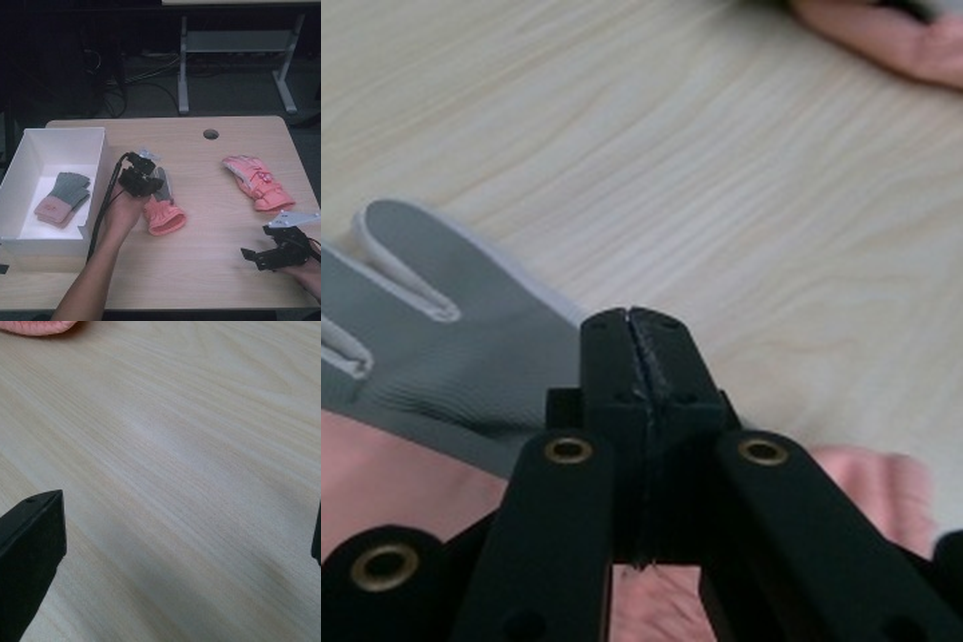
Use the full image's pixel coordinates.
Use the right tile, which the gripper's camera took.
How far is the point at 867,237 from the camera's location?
0.23 meters

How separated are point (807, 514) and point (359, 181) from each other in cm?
20.2

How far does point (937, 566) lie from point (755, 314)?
15.2 cm

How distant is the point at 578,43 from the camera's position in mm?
252

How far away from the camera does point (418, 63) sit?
0.23 metres

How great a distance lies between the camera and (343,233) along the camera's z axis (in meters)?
0.20

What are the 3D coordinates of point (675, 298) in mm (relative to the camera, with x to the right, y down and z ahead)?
(11, -8, 208)

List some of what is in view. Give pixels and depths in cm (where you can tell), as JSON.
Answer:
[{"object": "wooden table", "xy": [761, 189], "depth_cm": 23.5}, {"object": "pink-and-grey glove", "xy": [359, 402]}]

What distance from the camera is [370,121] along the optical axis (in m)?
0.22

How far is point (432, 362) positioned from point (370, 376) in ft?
0.06

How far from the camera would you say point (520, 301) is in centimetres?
17.4

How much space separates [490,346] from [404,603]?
0.12 meters

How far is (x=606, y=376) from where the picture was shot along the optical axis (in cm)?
8.9

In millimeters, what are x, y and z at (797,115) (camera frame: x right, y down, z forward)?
(66, -87, 255)

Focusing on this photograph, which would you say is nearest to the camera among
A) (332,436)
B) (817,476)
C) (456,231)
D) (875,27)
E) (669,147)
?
(817,476)

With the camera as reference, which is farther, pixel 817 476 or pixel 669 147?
pixel 669 147

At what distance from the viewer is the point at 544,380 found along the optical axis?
0.16m

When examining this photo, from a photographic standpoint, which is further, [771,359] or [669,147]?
[669,147]
